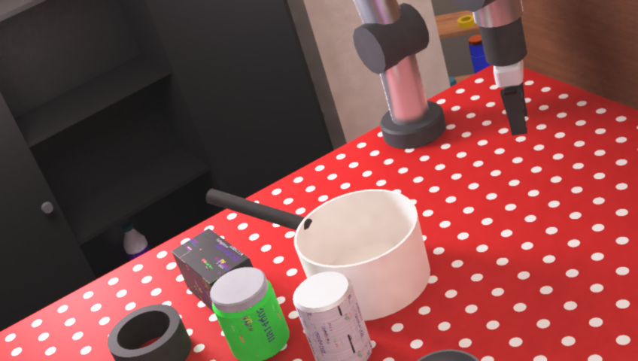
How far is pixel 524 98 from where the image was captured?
4.312 feet

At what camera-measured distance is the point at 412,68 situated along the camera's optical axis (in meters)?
1.500

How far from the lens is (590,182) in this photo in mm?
1333

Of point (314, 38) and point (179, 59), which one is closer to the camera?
point (314, 38)

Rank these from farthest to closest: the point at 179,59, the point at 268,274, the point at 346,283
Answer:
the point at 179,59 > the point at 268,274 > the point at 346,283

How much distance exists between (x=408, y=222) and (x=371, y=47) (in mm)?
330

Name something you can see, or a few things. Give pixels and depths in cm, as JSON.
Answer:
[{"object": "jar", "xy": [249, 314], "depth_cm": 115.8}, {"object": "can", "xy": [332, 318], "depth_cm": 109.3}]

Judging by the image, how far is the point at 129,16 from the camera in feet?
7.791

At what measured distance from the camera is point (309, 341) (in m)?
1.134

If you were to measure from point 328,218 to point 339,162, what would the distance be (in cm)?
28.0

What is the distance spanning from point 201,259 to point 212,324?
0.306ft

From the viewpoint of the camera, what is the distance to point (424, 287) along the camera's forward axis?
1237mm

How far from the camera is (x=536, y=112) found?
153.5 centimetres

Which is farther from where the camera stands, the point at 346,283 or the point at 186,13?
the point at 186,13

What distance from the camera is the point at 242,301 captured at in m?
1.152

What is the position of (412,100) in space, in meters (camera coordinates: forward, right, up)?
(1.522, 0.155, 0.132)

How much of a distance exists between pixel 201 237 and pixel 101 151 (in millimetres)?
1217

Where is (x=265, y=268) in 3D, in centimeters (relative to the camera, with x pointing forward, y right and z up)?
(137.7, -8.0, -13.1)
